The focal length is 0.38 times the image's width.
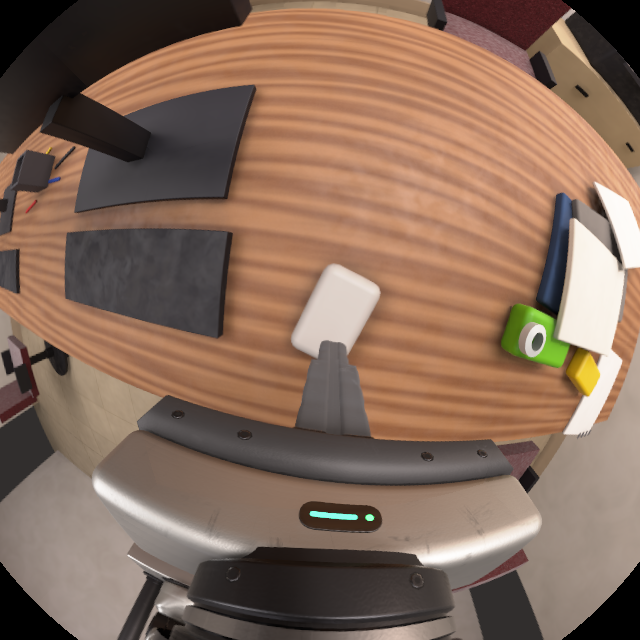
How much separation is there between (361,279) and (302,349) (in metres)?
0.13

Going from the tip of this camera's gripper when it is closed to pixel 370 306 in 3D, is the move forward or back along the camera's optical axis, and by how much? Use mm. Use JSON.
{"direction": "forward", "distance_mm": 125}

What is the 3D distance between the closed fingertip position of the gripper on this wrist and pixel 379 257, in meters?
0.20

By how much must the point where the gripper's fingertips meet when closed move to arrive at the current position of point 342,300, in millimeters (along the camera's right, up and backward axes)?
(21, 56, -123)

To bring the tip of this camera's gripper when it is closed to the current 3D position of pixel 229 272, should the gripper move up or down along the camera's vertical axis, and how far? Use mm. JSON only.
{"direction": "up", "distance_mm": 105}

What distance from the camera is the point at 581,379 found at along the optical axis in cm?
32.2

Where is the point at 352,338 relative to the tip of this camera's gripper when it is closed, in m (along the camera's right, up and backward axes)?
(0.037, 0.003, -0.137)

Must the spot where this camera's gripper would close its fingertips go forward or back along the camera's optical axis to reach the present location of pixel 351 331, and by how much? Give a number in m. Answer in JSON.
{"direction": "forward", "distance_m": 0.133}

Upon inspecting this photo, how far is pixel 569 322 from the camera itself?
0.27m

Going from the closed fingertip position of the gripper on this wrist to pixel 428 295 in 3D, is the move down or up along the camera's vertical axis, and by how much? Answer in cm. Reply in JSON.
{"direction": "up", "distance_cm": 6.8}

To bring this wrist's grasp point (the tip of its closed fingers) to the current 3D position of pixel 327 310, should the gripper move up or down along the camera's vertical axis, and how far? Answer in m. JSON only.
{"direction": "up", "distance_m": 0.043}

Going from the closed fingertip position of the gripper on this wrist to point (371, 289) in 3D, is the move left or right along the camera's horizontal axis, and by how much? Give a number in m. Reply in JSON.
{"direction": "right", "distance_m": 0.061}

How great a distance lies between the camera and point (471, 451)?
0.216 ft

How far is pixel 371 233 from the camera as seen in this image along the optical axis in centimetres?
33.8

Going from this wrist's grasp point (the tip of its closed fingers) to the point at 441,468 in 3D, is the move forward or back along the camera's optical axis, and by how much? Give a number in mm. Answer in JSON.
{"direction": "back", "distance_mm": 147}

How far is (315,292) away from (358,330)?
81mm

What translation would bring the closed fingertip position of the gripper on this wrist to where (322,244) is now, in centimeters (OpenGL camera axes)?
(-0.6, 14.1, -14.0)

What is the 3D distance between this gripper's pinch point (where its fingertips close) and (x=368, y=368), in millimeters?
200

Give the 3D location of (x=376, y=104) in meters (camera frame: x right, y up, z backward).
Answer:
(0.094, 0.360, -0.282)

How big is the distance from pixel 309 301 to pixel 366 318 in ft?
0.28
